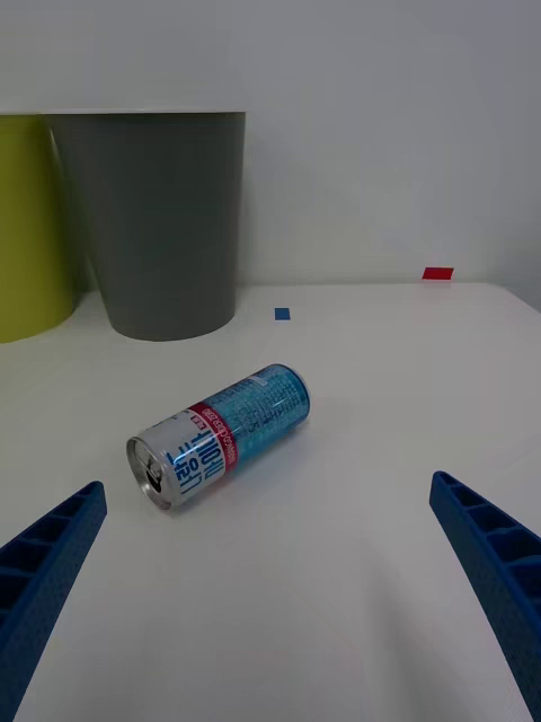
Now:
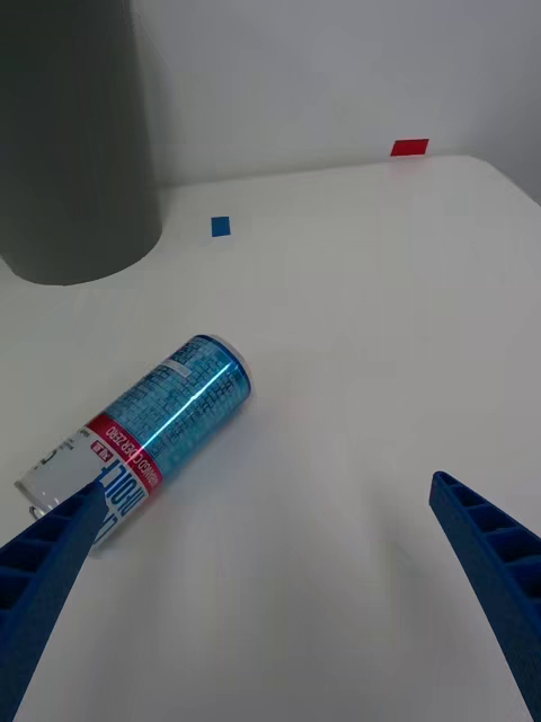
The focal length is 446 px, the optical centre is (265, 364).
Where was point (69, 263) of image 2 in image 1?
[164, 323]
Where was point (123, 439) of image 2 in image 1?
[215, 417]
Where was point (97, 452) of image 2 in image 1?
[195, 422]
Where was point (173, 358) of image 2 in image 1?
[253, 375]
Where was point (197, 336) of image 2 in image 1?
[273, 364]
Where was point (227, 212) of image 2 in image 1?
[287, 305]
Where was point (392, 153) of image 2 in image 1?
[424, 277]
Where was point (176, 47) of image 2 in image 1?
[264, 188]
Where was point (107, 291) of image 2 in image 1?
[190, 348]
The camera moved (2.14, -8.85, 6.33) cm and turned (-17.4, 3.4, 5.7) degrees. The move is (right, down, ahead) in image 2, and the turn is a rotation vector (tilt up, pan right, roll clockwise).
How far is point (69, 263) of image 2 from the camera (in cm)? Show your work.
In image 1: (164, 323)
Lens distortion: small
Corrected for the turn = (164, 323) rotated by (17.4, -3.4, -5.7) degrees = (116, 189)
Disparity in y = 189 − 263 = -74 px
Pixels from centre = 189 − 364 = -175 px
Depth = (focal length × move down − pixels from centre × move ahead) ÷ disparity = (446 × (-8.85) − (-175) × 6.33) ÷ (-74) = (-3947.1 − (-1107.75)) ÷ (-74) = -2839.35 ÷ (-74) = 38.4 cm
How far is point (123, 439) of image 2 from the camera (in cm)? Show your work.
In image 1: (215, 417)
Lens distortion: small
Corrected for the turn = (215, 417) rotated by (17.4, -3.4, -5.7) degrees = (186, 287)
Disparity in y = 287 − 439 = -152 px
Pixels from centre = 287 − 364 = -77 px
Depth = (focal length × move down − pixels from centre × move ahead) ÷ disparity = (446 × (-8.85) − (-77) × 6.33) ÷ (-152) = (-3947.1 − (-487.41)) ÷ (-152) = -3459.69 ÷ (-152) = 22.8 cm
